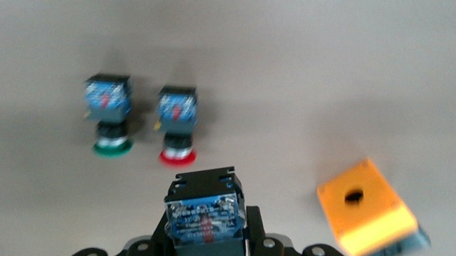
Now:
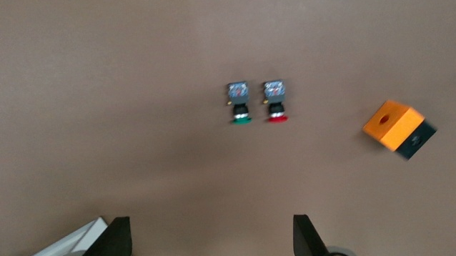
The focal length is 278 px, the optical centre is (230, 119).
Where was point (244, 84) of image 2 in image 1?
[118, 87]
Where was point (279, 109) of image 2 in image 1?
[182, 141]
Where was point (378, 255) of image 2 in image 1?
out of view
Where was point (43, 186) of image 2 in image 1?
out of view
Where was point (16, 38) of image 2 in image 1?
out of view
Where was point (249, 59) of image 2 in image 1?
[138, 37]
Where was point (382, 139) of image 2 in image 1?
[338, 238]
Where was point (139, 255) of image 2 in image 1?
out of view
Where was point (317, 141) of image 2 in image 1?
hidden
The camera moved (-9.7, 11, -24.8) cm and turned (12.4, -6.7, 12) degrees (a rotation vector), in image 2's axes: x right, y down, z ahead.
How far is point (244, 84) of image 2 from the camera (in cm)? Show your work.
Match in image 1: (118, 87)
Lens distortion: small
With the camera's turn undone = (118, 87) rotated by (-12.4, 6.7, -12) degrees = (156, 167)
Parallax in x = 156 - 244 = -88 px
Pixels from centre = 156 - 230 = -74 px
Depth = (focal length * move right - pixels from centre * move ahead) / parallax = (278 * (-9.7) - (-74) * (-24.8)) / (-88) = (-2696.6 - 1835.2) / (-88) = -4531.8 / (-88) = 51.5 cm
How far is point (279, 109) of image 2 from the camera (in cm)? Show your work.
Match in image 1: (182, 141)
Lens distortion: small
With the camera's turn undone = (182, 141) rotated by (-12.4, 6.7, -12) degrees = (226, 209)
Parallax in y = 209 - 109 = 100 px
Pixels from centre = 209 - 119 = 90 px
Depth = (focal length * move down - pixels from centre * move ahead) / parallax = (278 * 11 - 90 * (-24.8)) / 100 = (3058 - (-2232)) / 100 = 5290 / 100 = 52.9 cm
